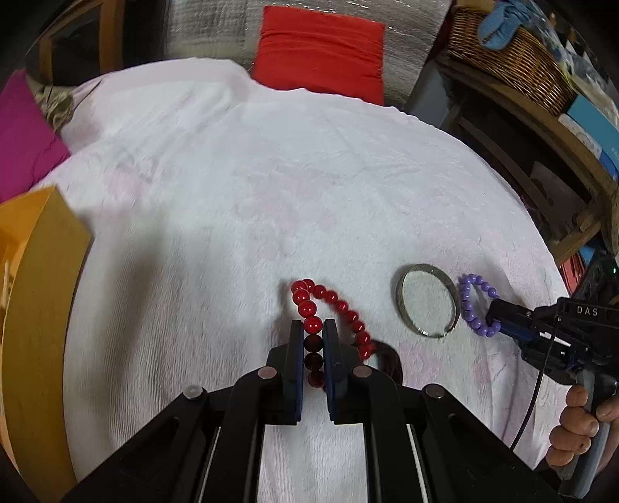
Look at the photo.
Operator: What is the depth value of the spot at <434, 295>?
Robot: 17.3 centimeters
Operator: Estimate the camera's range to the spot at <381, 240>.
Robot: 19.2 centimeters
Operator: Tell which is farther away: the spot at <225, 362> or the spot at <472, 103>.
Robot: the spot at <472, 103>
Operator: What's the camera depth reading for the spot at <166, 386>?
Robot: 10.6 centimeters
Operator: Tell me the distance from the viewpoint to the spot at <188, 343>.
Robot: 12.3 centimeters
Operator: is the spot at <332, 399> closer than 15 centimeters to the camera
Write 1 for yes and 0 for no.
Robot: 1
